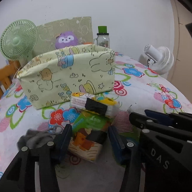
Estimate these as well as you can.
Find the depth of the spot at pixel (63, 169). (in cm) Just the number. 9.0
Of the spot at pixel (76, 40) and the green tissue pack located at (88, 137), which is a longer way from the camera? spot at pixel (76, 40)
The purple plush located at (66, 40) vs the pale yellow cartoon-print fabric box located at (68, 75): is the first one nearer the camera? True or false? false
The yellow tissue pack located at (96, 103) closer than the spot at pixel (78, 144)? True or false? false
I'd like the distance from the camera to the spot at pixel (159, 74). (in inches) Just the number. 24.5
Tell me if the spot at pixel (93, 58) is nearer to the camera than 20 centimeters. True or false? true
